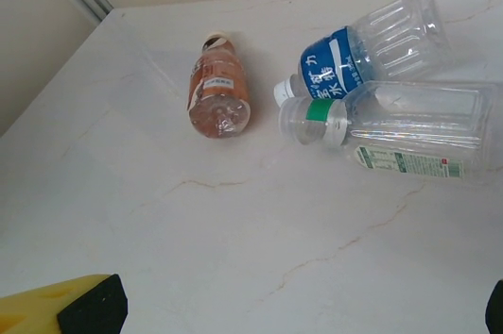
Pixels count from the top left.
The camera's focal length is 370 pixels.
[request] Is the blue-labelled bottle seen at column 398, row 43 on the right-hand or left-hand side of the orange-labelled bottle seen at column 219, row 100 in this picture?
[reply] Right
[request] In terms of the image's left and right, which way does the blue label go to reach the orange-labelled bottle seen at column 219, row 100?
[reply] Left
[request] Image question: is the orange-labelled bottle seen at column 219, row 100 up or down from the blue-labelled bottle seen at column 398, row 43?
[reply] Down
